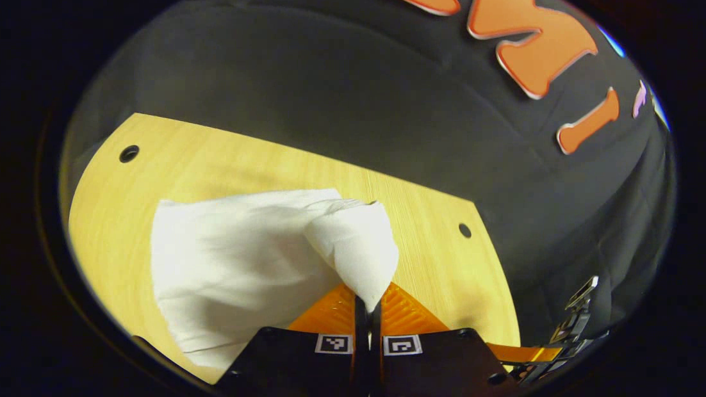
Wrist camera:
camera to the white trousers near (242, 264) distance pls Answer: 19.0 cm
What's the distance from my viewpoint to pixel (484, 145)? Answer: 33.4 cm
Give the depth of pixel (251, 122) relative to the camera. Answer: 30.7 cm
farther from camera: pixel (451, 97) or pixel (386, 346)? Answer: Pixel (451, 97)
Tell me: pixel (486, 129) or pixel (425, 89), which is nearer the camera? Answer: Pixel (425, 89)
Based on this photo, what's the distance between the white trousers near (242, 264) and pixel (486, 129)? Answer: 44.3 cm
